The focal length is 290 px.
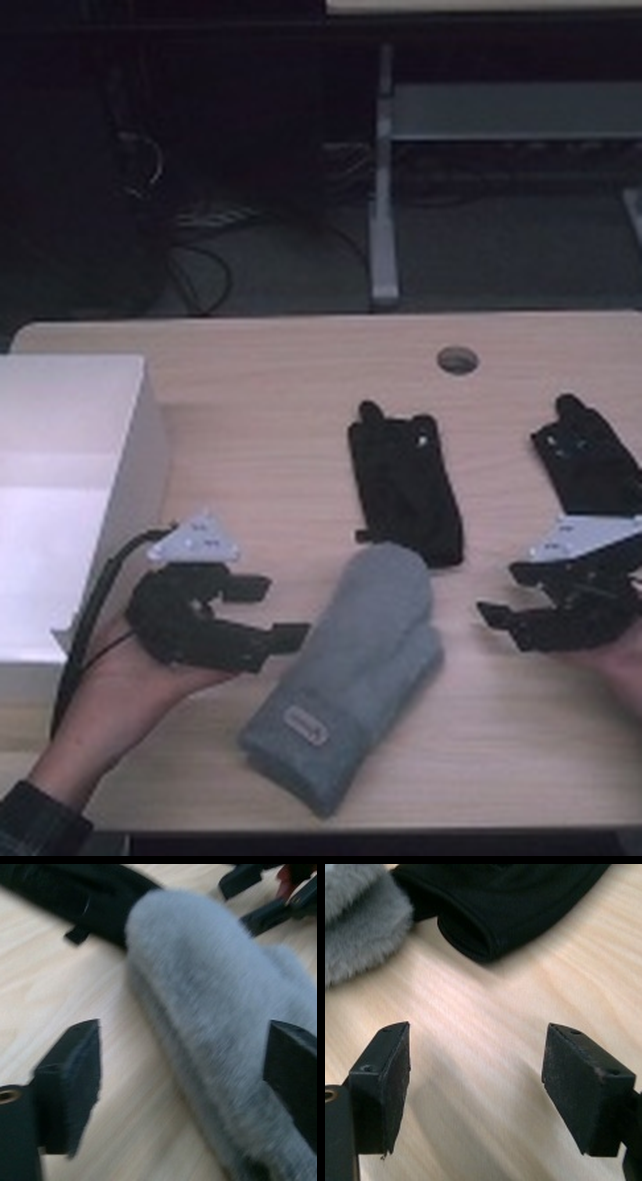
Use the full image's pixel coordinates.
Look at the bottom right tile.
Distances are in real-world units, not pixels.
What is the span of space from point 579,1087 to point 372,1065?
0.175 ft

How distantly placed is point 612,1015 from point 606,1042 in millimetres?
15

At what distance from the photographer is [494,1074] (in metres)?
0.12

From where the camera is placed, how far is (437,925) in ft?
0.50

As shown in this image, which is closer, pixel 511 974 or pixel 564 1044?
pixel 564 1044

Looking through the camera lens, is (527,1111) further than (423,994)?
No

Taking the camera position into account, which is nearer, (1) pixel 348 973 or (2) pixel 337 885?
(2) pixel 337 885

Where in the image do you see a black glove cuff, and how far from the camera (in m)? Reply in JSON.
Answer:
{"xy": [499, 904], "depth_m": 0.135}

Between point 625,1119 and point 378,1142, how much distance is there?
0.06 metres

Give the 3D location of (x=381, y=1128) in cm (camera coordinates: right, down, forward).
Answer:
(-2.4, 2.5, 6.5)

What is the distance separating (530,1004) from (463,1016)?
0.103ft

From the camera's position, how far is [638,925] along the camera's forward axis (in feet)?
0.54

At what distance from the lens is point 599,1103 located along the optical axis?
0.07m

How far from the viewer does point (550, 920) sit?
0.487ft

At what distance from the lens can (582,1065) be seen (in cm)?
7.7

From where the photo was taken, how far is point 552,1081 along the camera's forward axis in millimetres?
93

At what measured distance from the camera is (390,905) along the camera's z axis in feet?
0.43

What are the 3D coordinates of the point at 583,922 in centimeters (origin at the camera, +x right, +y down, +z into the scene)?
(5.3, -5.4, 16.3)
